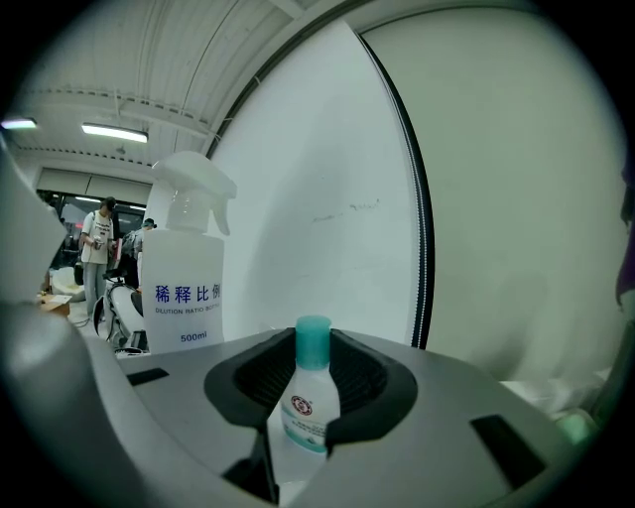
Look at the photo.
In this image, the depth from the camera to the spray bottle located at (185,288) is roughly 3.0 inches.
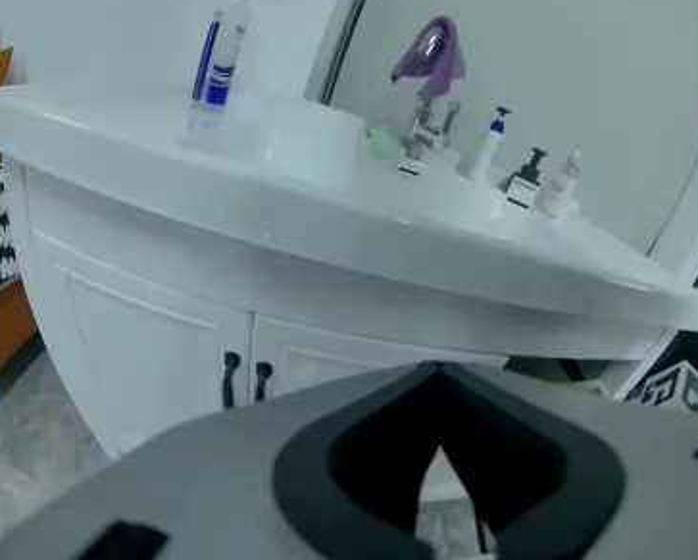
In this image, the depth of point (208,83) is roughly 16.6 inches.
